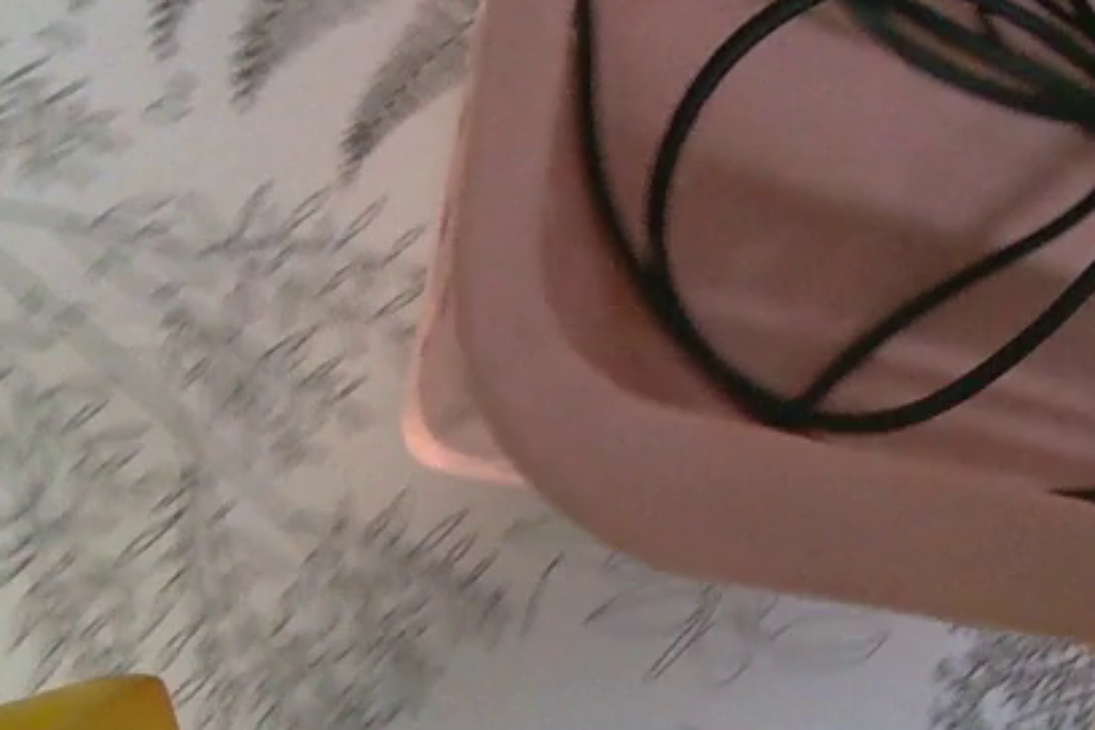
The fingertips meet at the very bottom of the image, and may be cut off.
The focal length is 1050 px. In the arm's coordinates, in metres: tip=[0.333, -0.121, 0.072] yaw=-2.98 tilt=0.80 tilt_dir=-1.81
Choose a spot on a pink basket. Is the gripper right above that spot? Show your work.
Pink basket: pixel (814, 213)
Where the gripper would land: (484, 688)
Error right in the picture ~ 0.053 m
Error up in the picture ~ 0.074 m
Picture right, in the arm's axes = (cos(yaw), sin(yaw)) = (cos(-2.98), sin(-2.98)) = (-0.987, -0.161)
Picture up, in the arm's axes = (-sin(yaw), cos(yaw)) = (0.161, -0.987)
Move = error right * picture right + error up * picture up = 0.053 * (-0.987, -0.161) + 0.074 * (0.161, -0.987) = (-0.040, -0.082) m
Target = tip + move = (0.333, -0.121) + (-0.040, -0.082) = (0.293, -0.203) m
Distance to move = sqrt((-0.040)**2 + (-0.082)**2) = 0.091 m
Lined up (within 0.02 m)? 0.091 >= 0.02, so no
